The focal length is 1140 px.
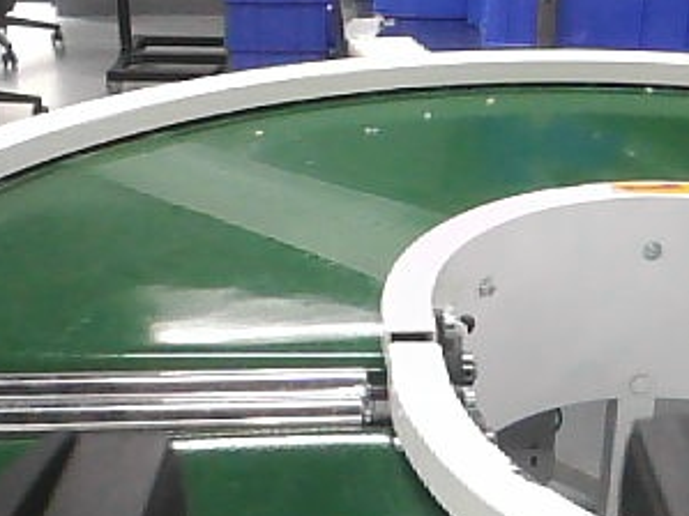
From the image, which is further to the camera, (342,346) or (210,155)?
(210,155)

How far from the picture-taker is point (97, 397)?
83.6cm

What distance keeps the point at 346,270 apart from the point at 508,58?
680 mm

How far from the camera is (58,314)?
3.147 feet

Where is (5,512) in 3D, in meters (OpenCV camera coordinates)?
(-0.030, 0.022, 0.104)

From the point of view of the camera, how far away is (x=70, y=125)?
130.7cm

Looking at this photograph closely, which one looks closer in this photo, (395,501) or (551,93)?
(395,501)

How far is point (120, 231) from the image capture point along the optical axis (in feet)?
3.658

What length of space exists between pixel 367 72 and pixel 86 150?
420 millimetres

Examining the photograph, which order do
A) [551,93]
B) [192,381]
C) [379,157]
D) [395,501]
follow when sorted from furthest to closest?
[551,93]
[379,157]
[192,381]
[395,501]

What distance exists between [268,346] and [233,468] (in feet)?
0.548

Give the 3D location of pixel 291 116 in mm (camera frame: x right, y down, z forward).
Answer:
(-68, -183, 1463)

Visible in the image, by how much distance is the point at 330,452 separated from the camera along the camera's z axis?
775mm

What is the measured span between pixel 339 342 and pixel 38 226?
37.5 cm

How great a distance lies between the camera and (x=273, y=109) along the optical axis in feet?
4.897

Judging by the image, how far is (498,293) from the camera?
3.464 ft

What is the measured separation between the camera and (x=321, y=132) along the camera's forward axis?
4.608ft

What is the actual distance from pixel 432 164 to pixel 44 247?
44.8cm

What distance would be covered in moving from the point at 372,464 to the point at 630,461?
0.655 m

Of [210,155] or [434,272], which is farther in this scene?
[210,155]

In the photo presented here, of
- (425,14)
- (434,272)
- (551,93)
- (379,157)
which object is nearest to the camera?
(434,272)

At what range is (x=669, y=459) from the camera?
0.359 feet

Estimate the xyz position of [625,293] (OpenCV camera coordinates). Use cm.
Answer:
(28.1, 3.6, 112.8)
